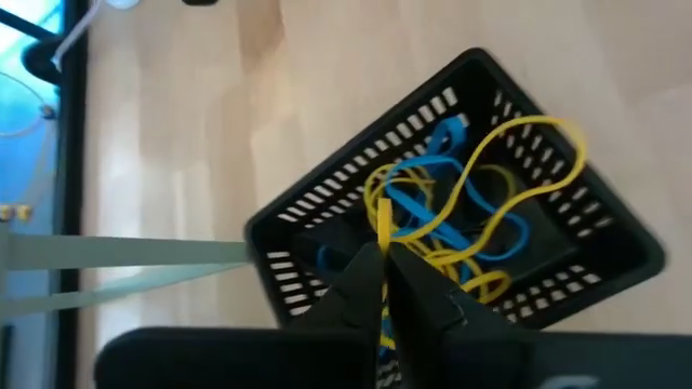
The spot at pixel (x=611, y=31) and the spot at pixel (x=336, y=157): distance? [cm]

15.7 centimetres

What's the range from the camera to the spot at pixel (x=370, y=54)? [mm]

246 millimetres

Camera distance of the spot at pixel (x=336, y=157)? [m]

0.180 metres

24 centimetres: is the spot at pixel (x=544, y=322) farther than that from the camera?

No

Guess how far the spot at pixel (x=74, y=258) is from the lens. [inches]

6.3 inches

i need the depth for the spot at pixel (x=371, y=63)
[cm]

24.4 centimetres

